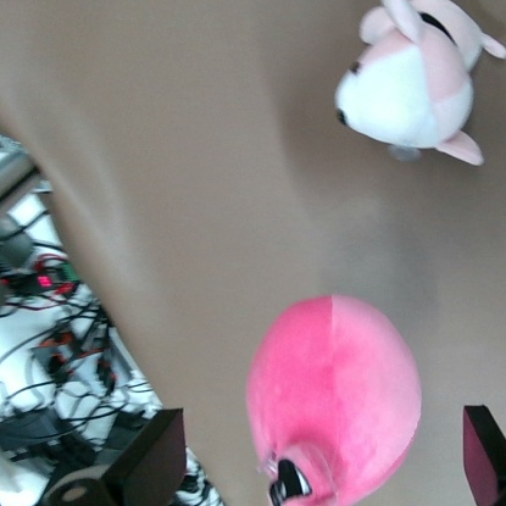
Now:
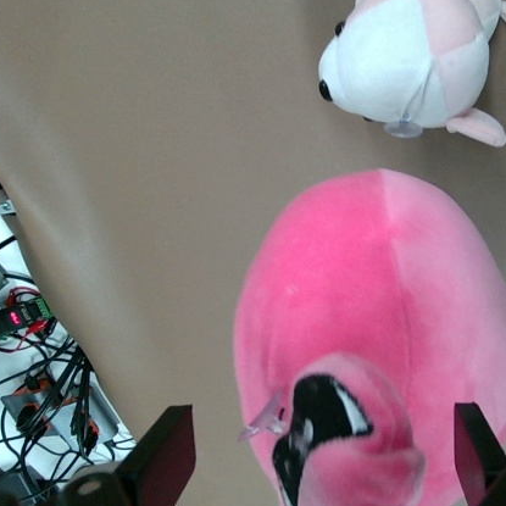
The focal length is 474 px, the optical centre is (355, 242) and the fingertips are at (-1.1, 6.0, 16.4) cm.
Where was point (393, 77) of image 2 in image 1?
[399, 117]
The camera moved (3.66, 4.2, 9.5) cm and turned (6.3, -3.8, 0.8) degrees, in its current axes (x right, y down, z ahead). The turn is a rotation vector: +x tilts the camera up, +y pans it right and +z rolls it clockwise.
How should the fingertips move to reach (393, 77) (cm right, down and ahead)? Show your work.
Match in image 1: (399, 117)
Lens distortion: small
Without the rotation = (399, 117) rotated by (-6.3, 3.8, -0.8) degrees = (428, 170)
Shift in y = 170 - 77 = 93 px
Pixels from centre = 170 - 242 = -72 px
Depth = (focal length × move down - pixels from centre × move ahead) / shift = (474 × 4.2 - (-72) × 9.5) / 93 = (1990.8 - (-684)) / 93 = 2674.8 / 93 = 28.8 cm
Right of the camera = (x - centre x) × depth / focal length = (393 - 355) × 28.8 / 474 = 2.3 cm
Down from the camera = (y - centre y) × depth / focal length = (77 - 242) × 28.8 / 474 = -10.0 cm
From the fingertips = (right, down, depth) - fingertips = (2.3, -10.0, 28.8) - (-1.1, 6.0, 16.4) = (3.4, -16.0, 12.4) cm
Between the fingers? no
